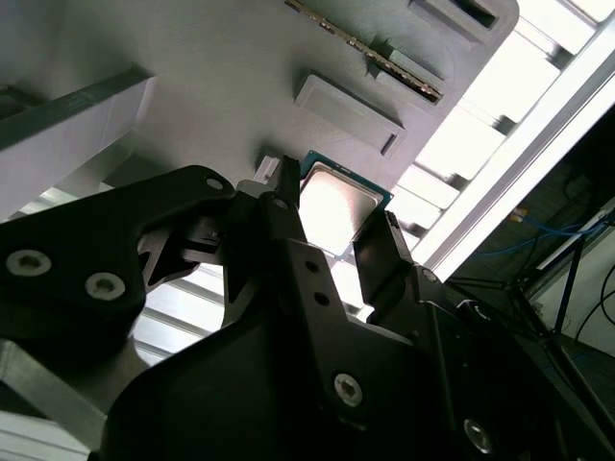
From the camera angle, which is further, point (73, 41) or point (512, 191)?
point (512, 191)

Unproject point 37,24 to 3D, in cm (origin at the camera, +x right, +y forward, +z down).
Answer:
(-13.1, 18.3, -9.9)

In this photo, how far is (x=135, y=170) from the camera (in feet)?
0.687

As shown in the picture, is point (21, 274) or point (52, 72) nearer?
point (21, 274)

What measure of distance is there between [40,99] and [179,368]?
0.208 m

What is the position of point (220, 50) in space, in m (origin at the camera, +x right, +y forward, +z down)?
(-0.043, 0.187, -0.088)

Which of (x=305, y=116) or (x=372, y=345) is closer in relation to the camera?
(x=372, y=345)

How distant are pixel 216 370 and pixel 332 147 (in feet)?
0.544

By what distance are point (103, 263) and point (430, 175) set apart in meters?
0.196

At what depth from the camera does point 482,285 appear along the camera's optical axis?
4.245 feet

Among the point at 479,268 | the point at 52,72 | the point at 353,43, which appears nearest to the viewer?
the point at 353,43

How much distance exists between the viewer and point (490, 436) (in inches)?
2.62

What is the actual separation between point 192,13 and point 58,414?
17.7 cm

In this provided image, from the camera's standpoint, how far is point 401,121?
0.203m

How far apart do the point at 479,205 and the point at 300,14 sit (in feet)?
0.502

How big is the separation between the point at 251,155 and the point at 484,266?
129.2 cm

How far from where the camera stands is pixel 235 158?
0.217 meters

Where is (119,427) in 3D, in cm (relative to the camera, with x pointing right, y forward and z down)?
(-2.6, 5.3, 2.8)

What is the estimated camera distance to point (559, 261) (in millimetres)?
1154

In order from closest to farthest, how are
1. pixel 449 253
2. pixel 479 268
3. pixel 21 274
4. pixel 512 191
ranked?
pixel 21 274
pixel 512 191
pixel 449 253
pixel 479 268

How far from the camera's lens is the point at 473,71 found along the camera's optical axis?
0.623 ft

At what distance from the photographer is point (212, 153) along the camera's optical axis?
0.215 meters

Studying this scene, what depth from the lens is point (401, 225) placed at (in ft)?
0.811
